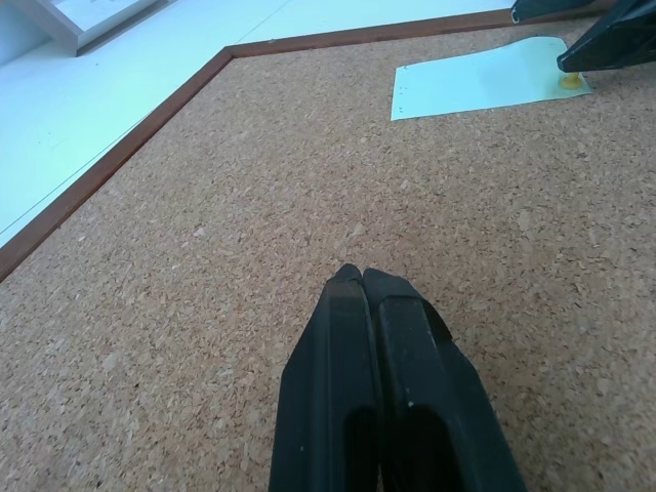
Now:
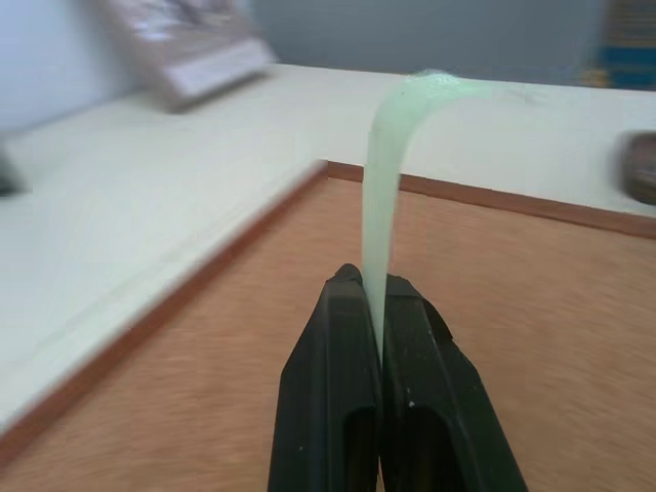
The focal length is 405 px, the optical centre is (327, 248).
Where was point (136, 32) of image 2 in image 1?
out of view
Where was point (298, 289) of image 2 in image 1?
[201, 156]
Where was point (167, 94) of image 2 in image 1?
[59, 35]
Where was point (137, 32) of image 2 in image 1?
out of view
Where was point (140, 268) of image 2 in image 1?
[47, 188]
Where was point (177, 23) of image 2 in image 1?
out of view
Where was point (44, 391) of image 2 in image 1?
out of view
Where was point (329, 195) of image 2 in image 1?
[231, 75]
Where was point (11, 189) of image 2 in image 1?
out of view
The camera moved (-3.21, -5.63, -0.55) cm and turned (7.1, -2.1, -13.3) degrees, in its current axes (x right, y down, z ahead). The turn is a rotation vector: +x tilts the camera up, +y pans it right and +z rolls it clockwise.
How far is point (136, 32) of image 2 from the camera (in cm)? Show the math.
Same point in image 1: out of view, so can't triangulate
Depth ≈ 49.0 cm
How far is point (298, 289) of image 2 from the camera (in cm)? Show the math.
Same point in image 1: (201, 156)
Lens distortion: small
With the camera's turn undone = (201, 156) rotated by (-7.1, 2.1, 13.3) degrees = (238, 184)
Shift in y = 184 − 289 = -105 px
Pixels from centre = 184 − 248 = -64 px
Depth = (focal length × move down − pixels from centre × move ahead) / shift = (405 × (-5.63) − (-64) × (-0.55)) / (-105) = (-2280.15 − 35.2) / (-105) = -2315.35 / (-105) = 22.1 cm
